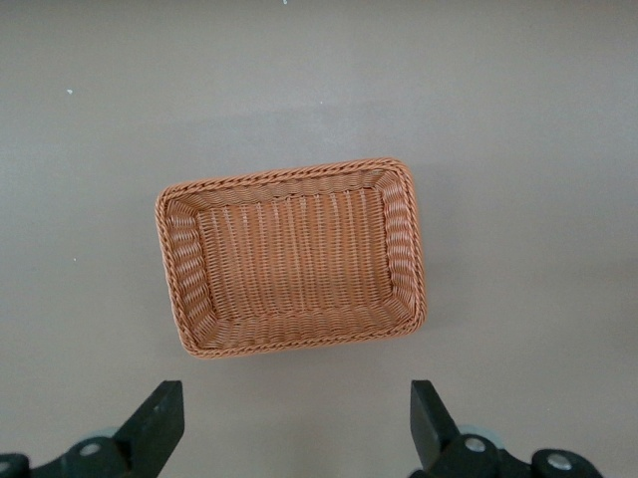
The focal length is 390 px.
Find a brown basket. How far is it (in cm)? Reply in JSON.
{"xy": [297, 258], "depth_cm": 56.8}
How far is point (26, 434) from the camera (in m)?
0.616
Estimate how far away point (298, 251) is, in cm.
56.6
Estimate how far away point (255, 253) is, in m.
0.565
